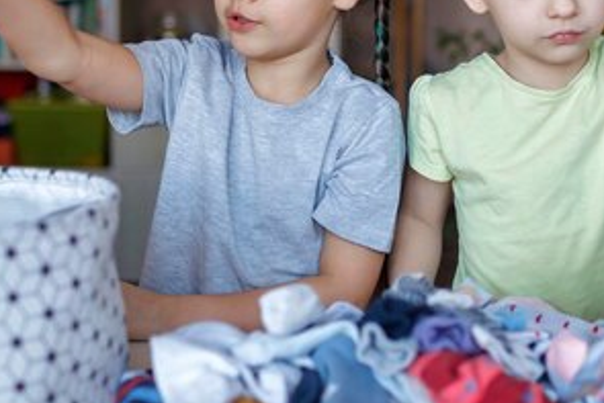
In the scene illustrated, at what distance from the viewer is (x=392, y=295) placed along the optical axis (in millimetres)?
919

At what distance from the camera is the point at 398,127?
125cm

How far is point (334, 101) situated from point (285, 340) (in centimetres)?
46

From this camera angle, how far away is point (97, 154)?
201 inches

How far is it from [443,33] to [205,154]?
501cm

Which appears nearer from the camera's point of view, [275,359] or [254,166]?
[275,359]

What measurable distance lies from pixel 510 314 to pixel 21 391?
0.39m

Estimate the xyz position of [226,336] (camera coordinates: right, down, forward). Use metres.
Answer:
(-0.05, 0.09, 0.88)

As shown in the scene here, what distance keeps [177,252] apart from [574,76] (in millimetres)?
444

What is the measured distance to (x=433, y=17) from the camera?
6399 millimetres

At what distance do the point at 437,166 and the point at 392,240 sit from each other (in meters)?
0.09

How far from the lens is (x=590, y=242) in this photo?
1186 mm

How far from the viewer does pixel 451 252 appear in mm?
1511

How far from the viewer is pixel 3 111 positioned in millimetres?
5254

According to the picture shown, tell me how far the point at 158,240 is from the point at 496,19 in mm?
418

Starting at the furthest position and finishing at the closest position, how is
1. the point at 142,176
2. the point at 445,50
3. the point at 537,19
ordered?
the point at 445,50 → the point at 142,176 → the point at 537,19

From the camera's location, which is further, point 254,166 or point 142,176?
point 142,176

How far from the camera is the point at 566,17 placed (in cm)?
111

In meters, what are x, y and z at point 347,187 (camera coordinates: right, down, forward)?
(0.04, -0.01, 1.23)

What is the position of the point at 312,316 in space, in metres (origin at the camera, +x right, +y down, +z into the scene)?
(0.01, 0.08, 0.89)

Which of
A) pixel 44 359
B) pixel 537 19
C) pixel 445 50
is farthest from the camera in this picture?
pixel 445 50

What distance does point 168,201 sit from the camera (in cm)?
131

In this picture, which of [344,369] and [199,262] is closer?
[344,369]
